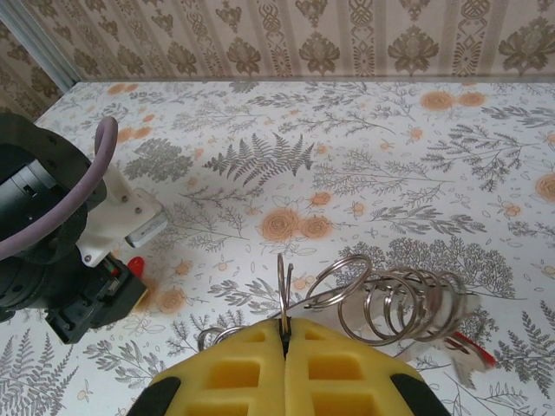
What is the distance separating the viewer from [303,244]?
1.186 feet

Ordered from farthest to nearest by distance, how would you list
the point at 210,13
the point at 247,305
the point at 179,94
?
1. the point at 179,94
2. the point at 210,13
3. the point at 247,305

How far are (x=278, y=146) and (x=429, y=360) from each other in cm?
31.0

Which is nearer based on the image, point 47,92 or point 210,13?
point 210,13

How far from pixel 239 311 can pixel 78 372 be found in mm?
175

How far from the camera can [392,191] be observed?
1.225 ft

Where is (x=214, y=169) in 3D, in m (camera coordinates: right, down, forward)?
(-0.090, -0.053, 0.469)

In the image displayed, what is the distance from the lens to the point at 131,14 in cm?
61.5

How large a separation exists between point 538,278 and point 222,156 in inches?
15.11

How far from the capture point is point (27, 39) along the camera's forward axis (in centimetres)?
72.9

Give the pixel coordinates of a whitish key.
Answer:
(468,364)

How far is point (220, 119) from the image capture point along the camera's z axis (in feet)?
1.766

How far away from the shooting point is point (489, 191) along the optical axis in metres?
0.344

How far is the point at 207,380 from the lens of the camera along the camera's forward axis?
6.5 cm

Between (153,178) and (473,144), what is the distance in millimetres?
421

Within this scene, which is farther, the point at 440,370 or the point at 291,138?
the point at 291,138

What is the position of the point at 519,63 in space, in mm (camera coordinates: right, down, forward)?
(319, -192, 447)

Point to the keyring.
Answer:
[395, 303]

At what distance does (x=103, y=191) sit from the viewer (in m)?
0.224
